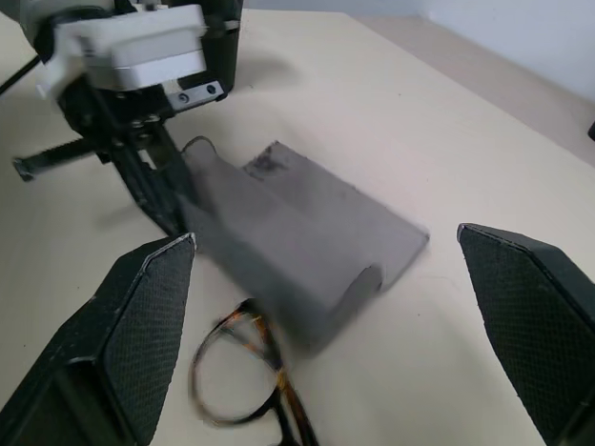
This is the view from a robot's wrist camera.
The z-distance from the camera to point x=87, y=96 is seven inches.
The depth of point x=100, y=28 is six inches.
Comparing how far point x=132, y=334 and point x=34, y=24 are from the camera, the farther is point x=34, y=24.
Point x=134, y=72 appears at a camera distance of six inches.
From where the picture was taken, point x=169, y=242 is about three inches away.
